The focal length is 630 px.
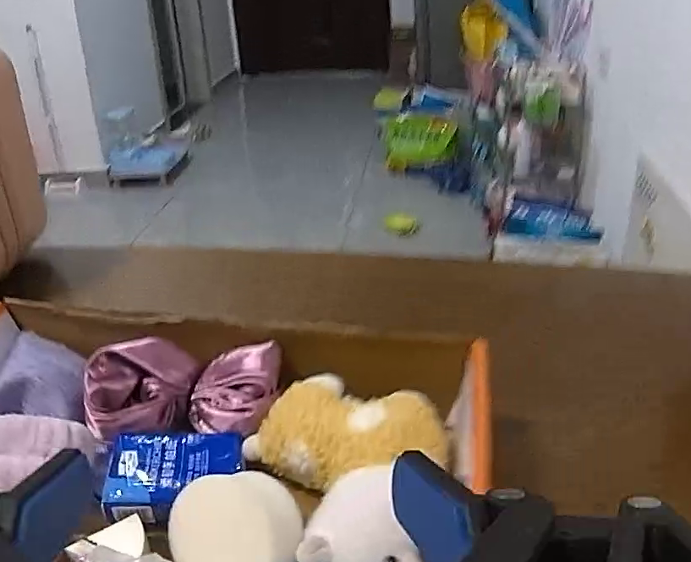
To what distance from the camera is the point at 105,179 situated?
2.839 metres

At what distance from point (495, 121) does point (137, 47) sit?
195.5 cm

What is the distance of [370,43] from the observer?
14.650 feet

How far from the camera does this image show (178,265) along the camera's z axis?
1.923ft

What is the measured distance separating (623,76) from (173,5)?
9.752ft

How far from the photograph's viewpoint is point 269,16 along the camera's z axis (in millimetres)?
4421

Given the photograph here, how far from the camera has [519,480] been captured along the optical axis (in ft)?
1.148

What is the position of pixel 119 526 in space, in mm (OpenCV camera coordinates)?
(-114, 127, 292)

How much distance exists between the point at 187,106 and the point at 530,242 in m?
2.827

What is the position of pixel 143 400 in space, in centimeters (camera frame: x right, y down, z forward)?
(-12.1, 7.3, 36.2)

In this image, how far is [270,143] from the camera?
10.673 feet

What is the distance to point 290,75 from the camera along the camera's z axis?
4622 mm

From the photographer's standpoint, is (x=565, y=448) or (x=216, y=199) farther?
(x=216, y=199)

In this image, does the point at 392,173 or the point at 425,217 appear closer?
the point at 425,217

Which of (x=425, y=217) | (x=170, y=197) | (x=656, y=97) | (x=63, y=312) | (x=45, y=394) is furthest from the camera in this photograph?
(x=170, y=197)

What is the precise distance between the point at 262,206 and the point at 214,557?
2.350m

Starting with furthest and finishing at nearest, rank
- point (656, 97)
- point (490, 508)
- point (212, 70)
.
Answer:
point (212, 70) → point (656, 97) → point (490, 508)

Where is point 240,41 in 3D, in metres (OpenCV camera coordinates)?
(-0.753, -1.845, 4.535)

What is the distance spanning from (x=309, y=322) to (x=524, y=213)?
1459 mm

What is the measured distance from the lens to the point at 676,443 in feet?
1.201

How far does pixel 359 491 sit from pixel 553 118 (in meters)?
1.741

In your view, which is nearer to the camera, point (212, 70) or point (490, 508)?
point (490, 508)

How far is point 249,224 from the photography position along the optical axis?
240.9cm
